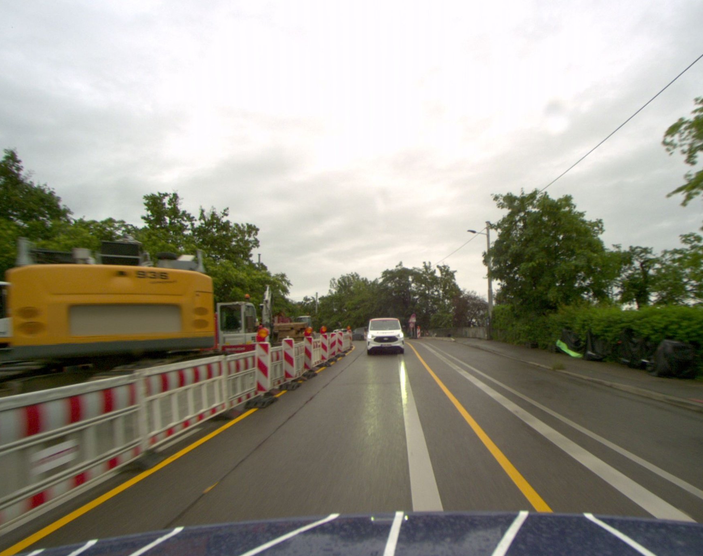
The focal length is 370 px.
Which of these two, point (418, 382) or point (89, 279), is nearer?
point (89, 279)

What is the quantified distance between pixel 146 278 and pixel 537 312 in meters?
17.1

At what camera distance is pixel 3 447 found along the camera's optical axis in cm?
309

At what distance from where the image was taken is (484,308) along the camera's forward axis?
3365 cm

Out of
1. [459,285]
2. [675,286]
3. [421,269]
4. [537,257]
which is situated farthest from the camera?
[421,269]

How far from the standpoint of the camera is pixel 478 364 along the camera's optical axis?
13781mm

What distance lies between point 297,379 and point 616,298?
16.2m

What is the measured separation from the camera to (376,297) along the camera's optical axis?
59.5m

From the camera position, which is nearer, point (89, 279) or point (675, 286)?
point (89, 279)

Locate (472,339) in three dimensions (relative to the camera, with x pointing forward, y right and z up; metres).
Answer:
(29.62, 10.34, -5.18)

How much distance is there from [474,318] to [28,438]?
33477mm

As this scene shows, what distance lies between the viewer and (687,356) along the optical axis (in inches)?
300

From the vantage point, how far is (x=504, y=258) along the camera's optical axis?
1796cm

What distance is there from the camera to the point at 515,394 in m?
7.88

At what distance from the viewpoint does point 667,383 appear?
25.4ft

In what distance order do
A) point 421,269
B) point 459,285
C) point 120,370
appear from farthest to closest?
point 421,269, point 459,285, point 120,370

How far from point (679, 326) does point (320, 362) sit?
37.4ft

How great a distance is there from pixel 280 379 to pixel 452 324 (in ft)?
115

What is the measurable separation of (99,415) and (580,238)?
807 inches

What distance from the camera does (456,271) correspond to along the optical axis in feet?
164

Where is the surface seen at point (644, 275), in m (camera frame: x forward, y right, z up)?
(16.18, 14.20, 0.20)

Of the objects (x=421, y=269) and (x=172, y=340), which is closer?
(x=172, y=340)

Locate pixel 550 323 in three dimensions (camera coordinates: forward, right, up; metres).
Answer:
(15.60, 9.16, -2.04)
